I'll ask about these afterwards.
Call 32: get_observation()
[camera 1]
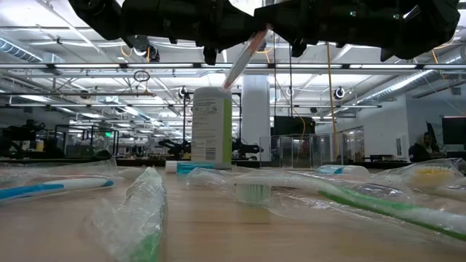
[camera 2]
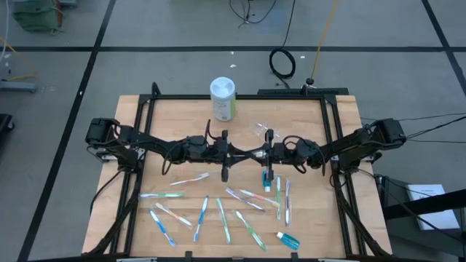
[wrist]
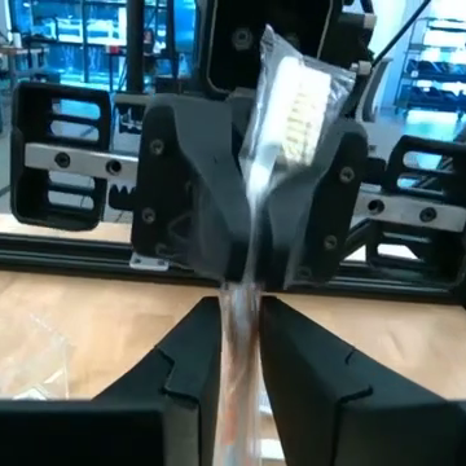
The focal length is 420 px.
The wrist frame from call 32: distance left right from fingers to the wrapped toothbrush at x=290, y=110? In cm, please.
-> right: 1.6cm
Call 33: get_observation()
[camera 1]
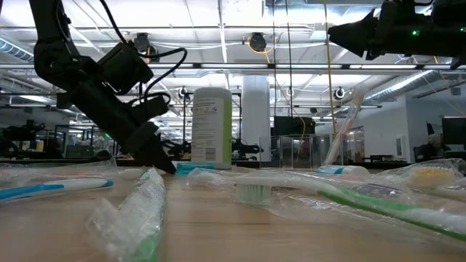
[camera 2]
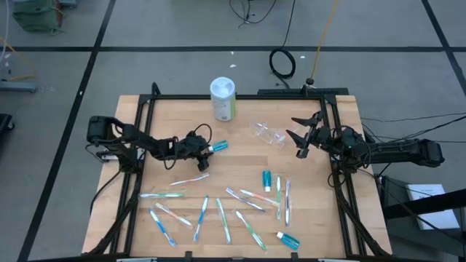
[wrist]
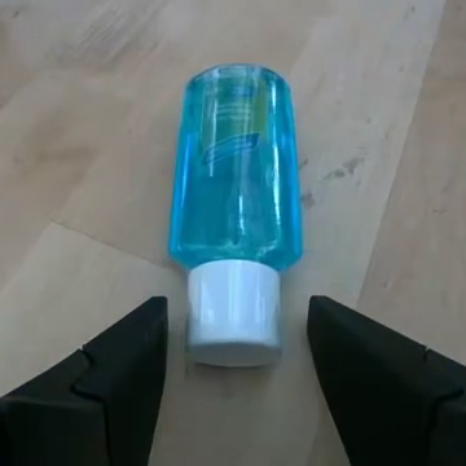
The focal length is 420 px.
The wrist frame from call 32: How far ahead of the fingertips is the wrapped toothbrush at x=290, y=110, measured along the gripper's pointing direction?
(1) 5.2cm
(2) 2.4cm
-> 2
